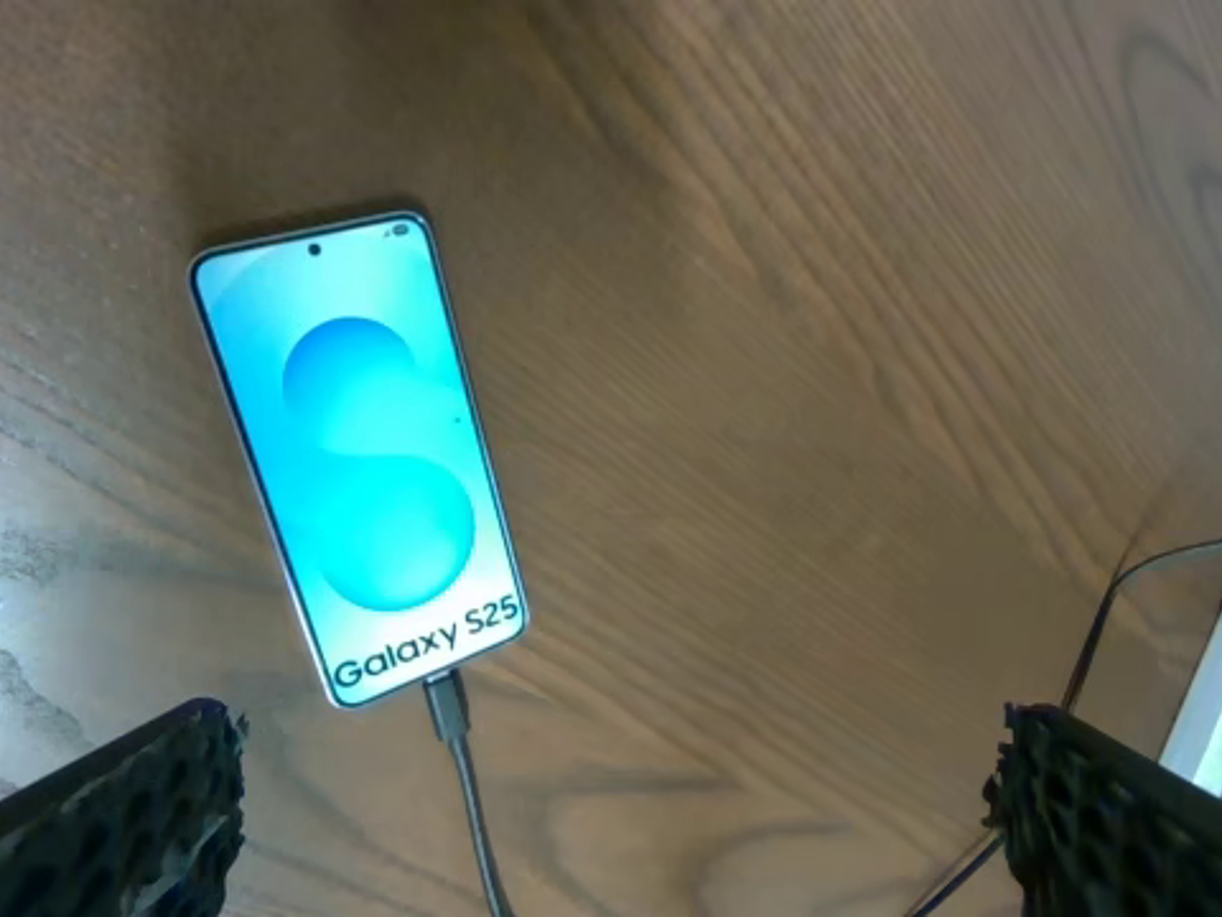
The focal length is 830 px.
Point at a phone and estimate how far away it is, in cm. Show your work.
Location: (322, 301)
Opposite edges: (302, 233), (442, 670)
Size in pixels = √((442 − 302)² + (670 − 233)²) = 459 px
Real size ≈ 14.4 cm
Depth = focal length × real size ÷ size in pixels = 830 × 14.4 ÷ 459 = 26.0 cm
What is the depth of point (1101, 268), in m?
0.451
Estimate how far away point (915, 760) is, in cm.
43.2
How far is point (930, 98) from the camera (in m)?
0.364
